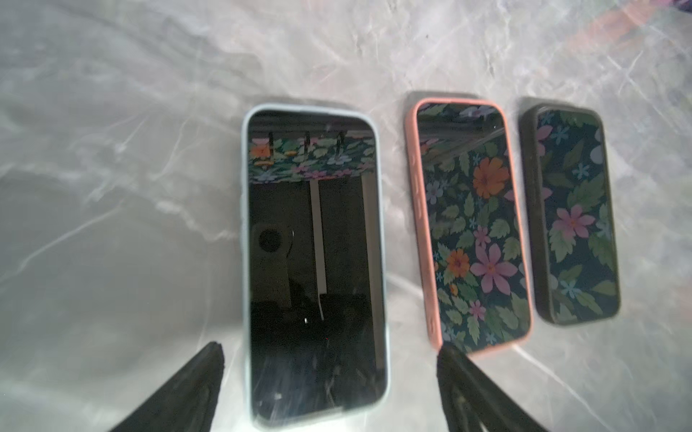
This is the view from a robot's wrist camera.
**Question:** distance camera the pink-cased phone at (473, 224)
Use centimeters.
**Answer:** 15.4 centimeters

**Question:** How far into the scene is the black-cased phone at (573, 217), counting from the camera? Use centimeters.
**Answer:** 17.5 centimeters

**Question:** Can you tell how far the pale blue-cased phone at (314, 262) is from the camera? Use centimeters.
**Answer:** 13.3 centimeters

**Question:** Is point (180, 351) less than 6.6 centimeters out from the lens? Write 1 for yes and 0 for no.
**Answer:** 0

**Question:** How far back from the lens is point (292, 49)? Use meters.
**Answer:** 0.142 meters

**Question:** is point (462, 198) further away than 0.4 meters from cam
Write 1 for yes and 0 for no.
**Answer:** 0

